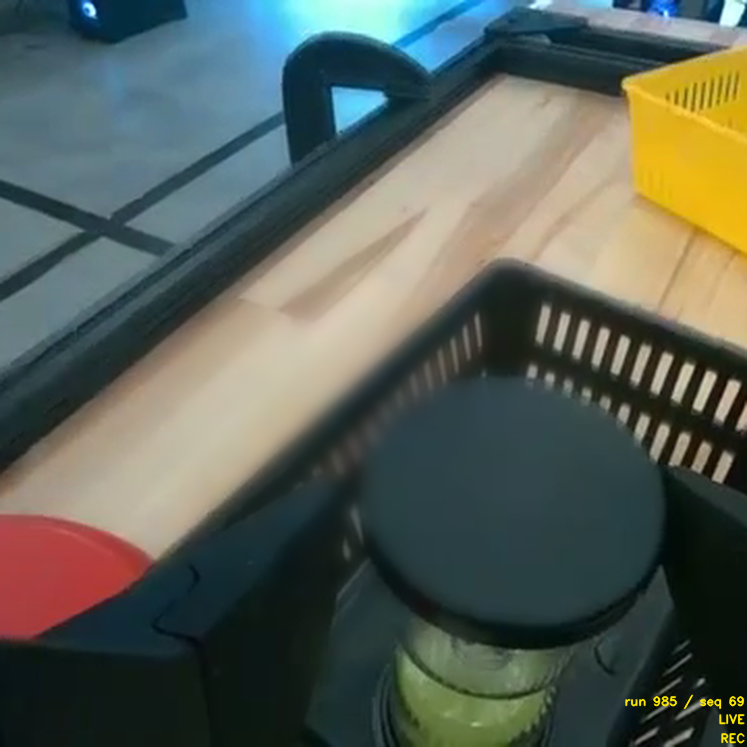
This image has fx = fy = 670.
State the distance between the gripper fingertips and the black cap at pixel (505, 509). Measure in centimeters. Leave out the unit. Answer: 1.4
